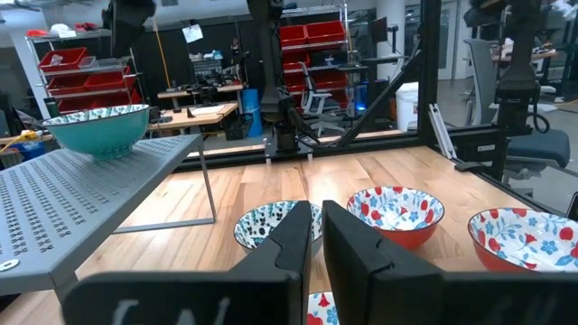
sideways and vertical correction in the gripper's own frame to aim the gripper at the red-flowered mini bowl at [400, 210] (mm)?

Move 148 mm right and 152 mm down.

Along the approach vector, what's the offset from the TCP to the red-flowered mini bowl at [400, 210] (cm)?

28.1 cm or so.

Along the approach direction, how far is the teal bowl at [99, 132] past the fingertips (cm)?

About 23.1 cm.

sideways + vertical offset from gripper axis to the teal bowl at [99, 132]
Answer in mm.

You'd move 232 mm left and 23 mm down.

